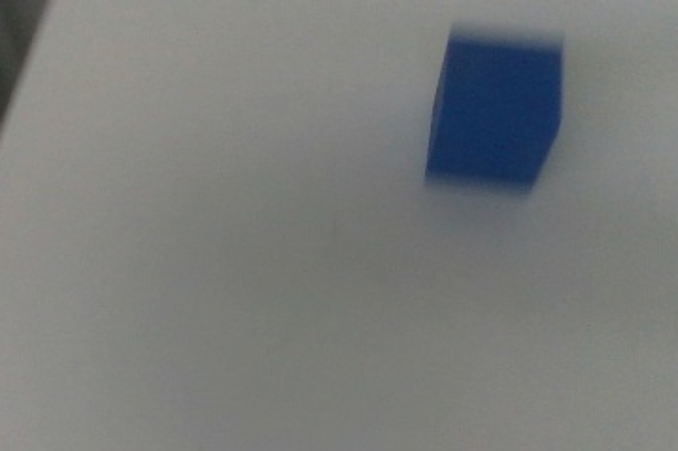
Measured across, the small matte blue cube comes to 49 millimetres.
